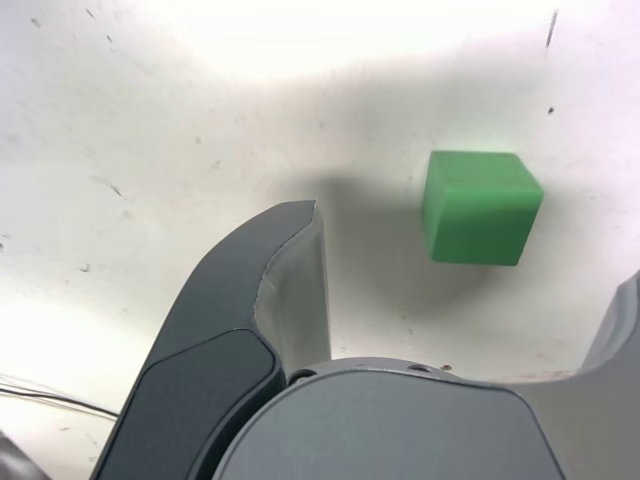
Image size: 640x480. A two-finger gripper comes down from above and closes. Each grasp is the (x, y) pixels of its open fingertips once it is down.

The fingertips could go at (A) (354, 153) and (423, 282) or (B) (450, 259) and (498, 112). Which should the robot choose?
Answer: B

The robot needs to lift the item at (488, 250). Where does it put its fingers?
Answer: [[384, 199], [558, 187]]

